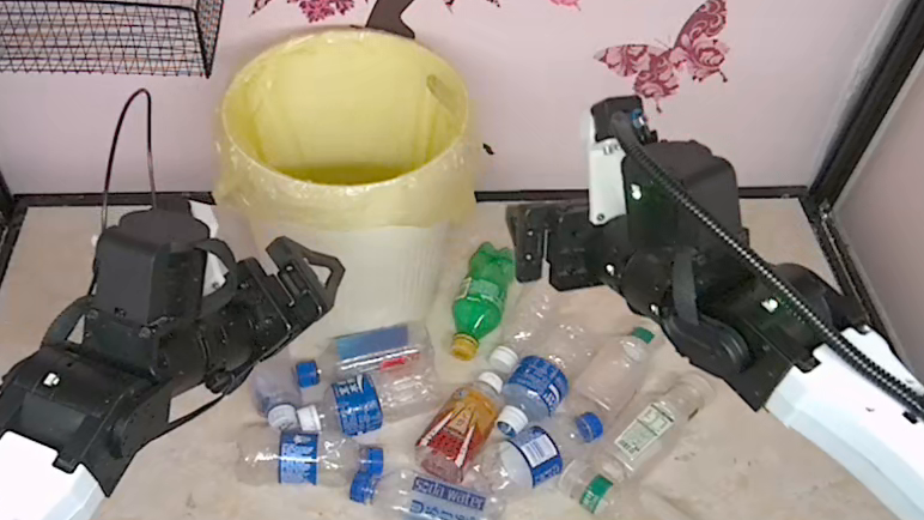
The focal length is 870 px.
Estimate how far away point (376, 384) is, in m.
0.97
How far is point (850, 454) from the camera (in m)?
0.50
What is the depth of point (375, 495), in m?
0.92
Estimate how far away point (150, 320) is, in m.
0.53
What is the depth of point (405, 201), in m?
0.85
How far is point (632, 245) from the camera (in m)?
0.58
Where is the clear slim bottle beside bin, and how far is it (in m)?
(275, 388), 1.012 m
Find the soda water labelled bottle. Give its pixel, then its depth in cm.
(448, 515), 87.4 cm
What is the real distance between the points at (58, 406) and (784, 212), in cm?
106.5
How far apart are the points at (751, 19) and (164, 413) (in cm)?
92.4
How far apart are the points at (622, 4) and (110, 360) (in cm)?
80.8
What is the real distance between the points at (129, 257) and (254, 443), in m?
0.49
